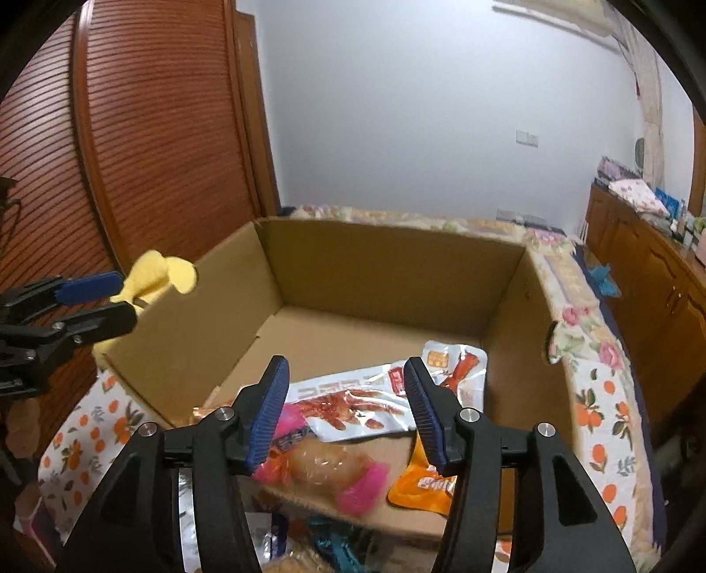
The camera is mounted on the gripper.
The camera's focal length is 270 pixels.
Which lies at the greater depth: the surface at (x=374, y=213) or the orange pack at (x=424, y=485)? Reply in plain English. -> In this photo, of the surface at (x=374, y=213) and the orange pack at (x=424, y=485), the more distant one is the surface at (x=374, y=213).
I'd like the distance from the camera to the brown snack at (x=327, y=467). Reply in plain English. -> The distance between the lens and the brown snack at (x=327, y=467) is 16.3 cm.
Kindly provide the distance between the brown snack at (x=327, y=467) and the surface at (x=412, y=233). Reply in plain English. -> Taking depth into account, the brown snack at (x=327, y=467) and the surface at (x=412, y=233) are 21.8 cm apart.
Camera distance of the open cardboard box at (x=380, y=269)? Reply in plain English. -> Along the camera's viewing axis, the open cardboard box at (x=380, y=269) is 29.1 cm out.
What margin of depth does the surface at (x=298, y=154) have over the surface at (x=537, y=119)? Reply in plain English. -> Measured from the camera, the surface at (x=298, y=154) sits behind the surface at (x=537, y=119) by 77.0 cm.
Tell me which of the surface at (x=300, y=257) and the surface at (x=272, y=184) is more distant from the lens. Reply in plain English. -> Of the surface at (x=300, y=257) and the surface at (x=272, y=184), the one with the larger depth is the surface at (x=272, y=184).
